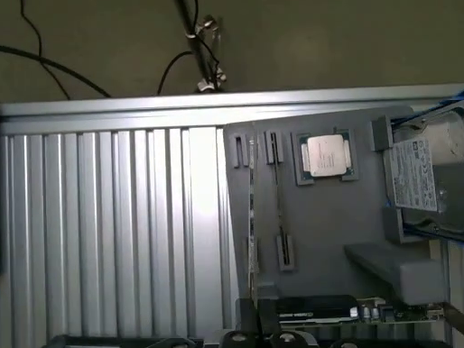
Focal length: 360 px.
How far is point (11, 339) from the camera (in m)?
0.392
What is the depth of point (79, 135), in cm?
40.5
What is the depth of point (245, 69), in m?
1.229
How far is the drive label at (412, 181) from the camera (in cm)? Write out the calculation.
Real size ~ 6.2 cm
Edge pixels: (408, 140), (416, 209)
Size in pixels = sqrt((416 - 408)**2 + (209 - 140)**2) = 69 px
Distance from the camera = focal length * real size / size in pixels = 360 * 6.2 / 69 = 32.3 cm
